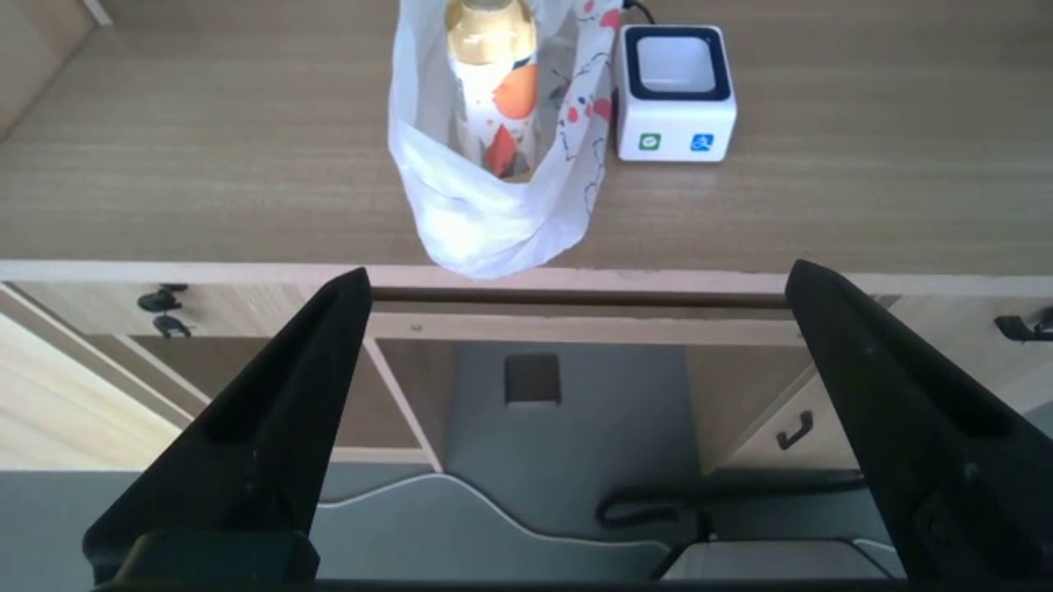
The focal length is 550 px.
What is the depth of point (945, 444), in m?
0.08
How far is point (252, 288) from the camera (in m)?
0.48
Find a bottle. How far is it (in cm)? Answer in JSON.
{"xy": [491, 27], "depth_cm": 34.9}
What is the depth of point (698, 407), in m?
1.07
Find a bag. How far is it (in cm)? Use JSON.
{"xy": [499, 224], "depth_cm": 34.8}
